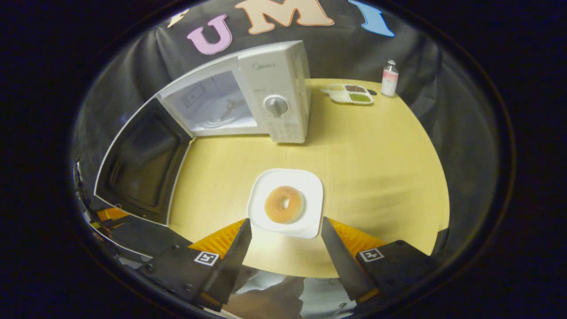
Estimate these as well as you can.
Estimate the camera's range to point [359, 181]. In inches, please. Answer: 10.1 in.
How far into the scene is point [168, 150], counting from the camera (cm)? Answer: 34.9 cm.
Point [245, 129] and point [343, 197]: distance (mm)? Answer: 318 mm.
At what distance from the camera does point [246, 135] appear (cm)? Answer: 41.2 cm.
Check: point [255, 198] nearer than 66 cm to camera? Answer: Yes.
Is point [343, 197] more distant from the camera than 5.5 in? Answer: Yes.
